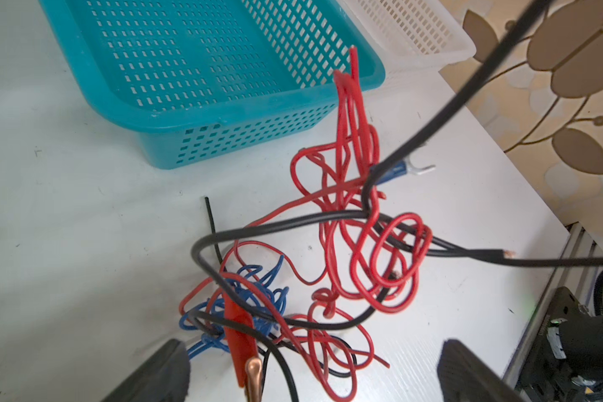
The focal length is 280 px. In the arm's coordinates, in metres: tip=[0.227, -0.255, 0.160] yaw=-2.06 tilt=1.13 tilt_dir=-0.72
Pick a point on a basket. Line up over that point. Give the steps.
Basket: pixel (205, 38)
Where the gripper would land: (261, 372)
Offset right in the picture ≈ -0.091 m
Offset up in the picture ≈ 0.340 m
Picture right, in the arm's axes = (cos(yaw), sin(yaw)) = (cos(-2.06), sin(-2.06)) = (-0.470, -0.883)
Picture up, in the arm's axes = (-sin(yaw), cos(yaw)) = (0.883, -0.470)
Move = offset right × picture right + offset up × picture up = -0.091 × (-0.470, -0.883) + 0.340 × (0.883, -0.470) = (0.343, -0.079) m
Goal = tip + move = (0.227, -0.255) + (0.343, -0.079) = (0.570, -0.334) m
Distance to move = √(0.343² + (-0.079)²) = 0.352 m
Lined up to begin with (within 0.02 m)? 0.352 ≥ 0.02, so no
